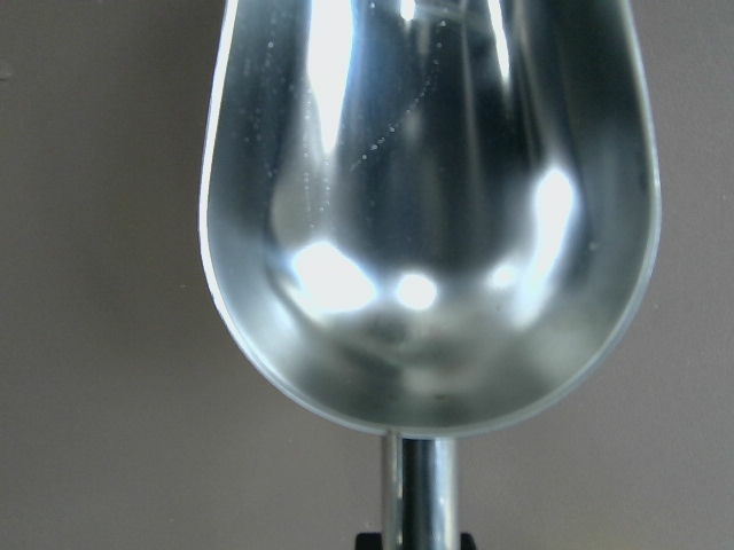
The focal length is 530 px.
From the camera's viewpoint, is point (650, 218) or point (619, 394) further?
point (619, 394)

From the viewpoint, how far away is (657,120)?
6.52 inches

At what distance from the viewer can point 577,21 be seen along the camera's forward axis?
0.480ft

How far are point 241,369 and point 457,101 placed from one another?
0.451 ft

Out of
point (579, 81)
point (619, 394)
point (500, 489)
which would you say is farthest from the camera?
point (500, 489)

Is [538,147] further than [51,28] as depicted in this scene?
No

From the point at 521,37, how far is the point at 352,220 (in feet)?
0.231

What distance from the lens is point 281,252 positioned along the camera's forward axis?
148 millimetres

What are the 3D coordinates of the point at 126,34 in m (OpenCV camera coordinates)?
(-0.081, -0.080, 0.177)

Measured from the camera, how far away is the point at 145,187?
0.645ft

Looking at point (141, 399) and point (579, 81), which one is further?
point (141, 399)

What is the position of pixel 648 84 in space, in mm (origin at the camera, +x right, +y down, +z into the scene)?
(86, -58, 163)

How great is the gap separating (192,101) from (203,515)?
0.192 metres

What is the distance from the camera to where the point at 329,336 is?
143 mm

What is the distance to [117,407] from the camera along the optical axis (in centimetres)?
23.7

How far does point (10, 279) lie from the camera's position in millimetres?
220

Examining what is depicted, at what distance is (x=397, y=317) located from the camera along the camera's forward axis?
0.147m

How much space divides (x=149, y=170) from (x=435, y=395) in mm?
133

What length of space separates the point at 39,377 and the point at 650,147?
25.7 centimetres

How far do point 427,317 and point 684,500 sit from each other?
0.156m

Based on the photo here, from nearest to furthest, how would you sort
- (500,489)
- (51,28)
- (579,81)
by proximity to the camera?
(579,81), (51,28), (500,489)

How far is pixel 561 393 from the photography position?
14.1cm

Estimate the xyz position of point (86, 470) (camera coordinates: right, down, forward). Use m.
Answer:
(-0.136, 0.095, 0.255)
